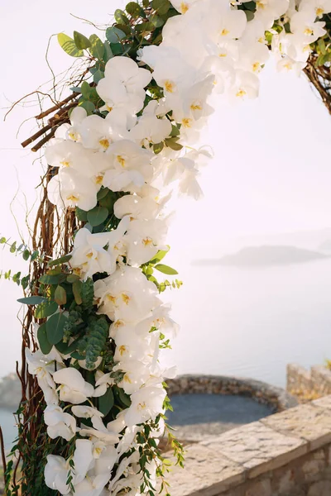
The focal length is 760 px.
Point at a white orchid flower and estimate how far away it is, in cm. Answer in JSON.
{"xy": [126, 295], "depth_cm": 130.8}
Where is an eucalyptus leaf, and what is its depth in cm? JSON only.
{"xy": [44, 340], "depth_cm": 130.5}
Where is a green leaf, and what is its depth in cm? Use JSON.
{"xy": [55, 327], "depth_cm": 129.4}
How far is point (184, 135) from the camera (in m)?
1.381
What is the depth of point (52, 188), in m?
1.400
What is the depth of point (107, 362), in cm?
134.2
